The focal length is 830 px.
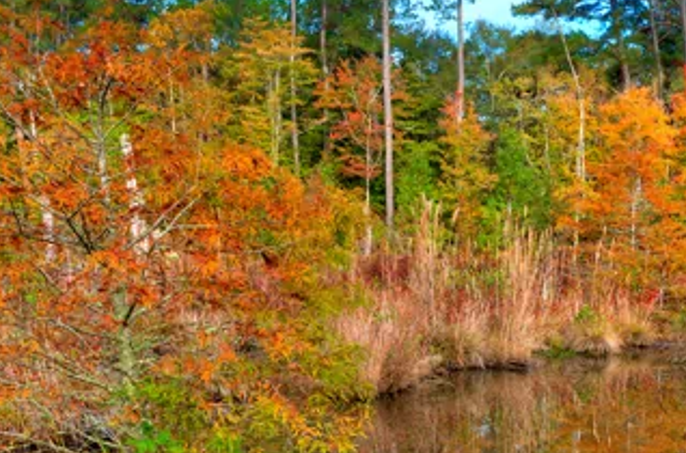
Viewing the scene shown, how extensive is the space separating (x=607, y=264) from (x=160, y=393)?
35.0 feet

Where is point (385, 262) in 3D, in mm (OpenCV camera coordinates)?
(584, 483, 11327)

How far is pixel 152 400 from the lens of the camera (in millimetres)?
4155

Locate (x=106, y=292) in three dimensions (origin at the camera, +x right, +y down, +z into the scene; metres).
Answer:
(-1.17, 0.33, 4.33)

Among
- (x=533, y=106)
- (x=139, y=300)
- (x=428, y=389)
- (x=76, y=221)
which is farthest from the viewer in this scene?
(x=533, y=106)

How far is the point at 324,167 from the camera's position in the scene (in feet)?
78.6

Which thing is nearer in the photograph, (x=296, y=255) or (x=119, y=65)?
(x=119, y=65)

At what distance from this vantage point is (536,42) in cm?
2716

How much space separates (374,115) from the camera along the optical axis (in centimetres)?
2395

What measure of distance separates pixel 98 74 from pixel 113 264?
1.17 metres

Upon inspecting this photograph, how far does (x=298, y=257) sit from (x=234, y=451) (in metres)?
1.17

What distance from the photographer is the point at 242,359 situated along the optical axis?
14.3 feet

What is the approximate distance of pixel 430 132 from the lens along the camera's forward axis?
25.6 meters

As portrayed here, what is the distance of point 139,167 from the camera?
166 inches

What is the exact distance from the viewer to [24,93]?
168 inches

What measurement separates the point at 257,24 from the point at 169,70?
2178cm

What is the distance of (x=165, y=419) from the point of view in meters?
4.22

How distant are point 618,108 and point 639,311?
172 inches

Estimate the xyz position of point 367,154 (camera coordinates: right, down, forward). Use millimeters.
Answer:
(720, -2024, 23328)

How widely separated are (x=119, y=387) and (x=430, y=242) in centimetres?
670

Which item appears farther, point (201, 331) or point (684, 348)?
point (684, 348)

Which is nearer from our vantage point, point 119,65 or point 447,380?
point 119,65

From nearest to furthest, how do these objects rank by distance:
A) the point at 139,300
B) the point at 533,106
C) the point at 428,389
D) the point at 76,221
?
1. the point at 139,300
2. the point at 76,221
3. the point at 428,389
4. the point at 533,106
